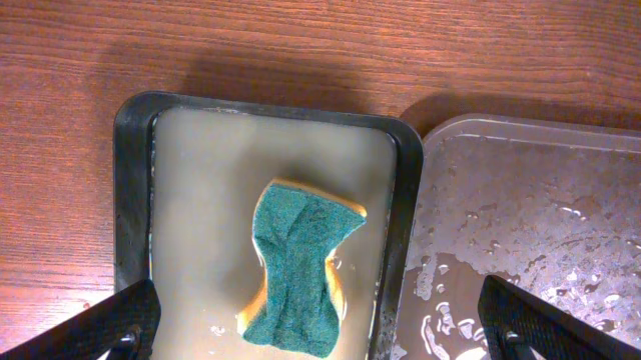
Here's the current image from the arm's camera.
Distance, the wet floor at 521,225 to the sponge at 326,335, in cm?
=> 17.1cm
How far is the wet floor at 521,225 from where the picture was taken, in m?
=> 0.251m
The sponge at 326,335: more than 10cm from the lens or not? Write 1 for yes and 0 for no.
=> 1
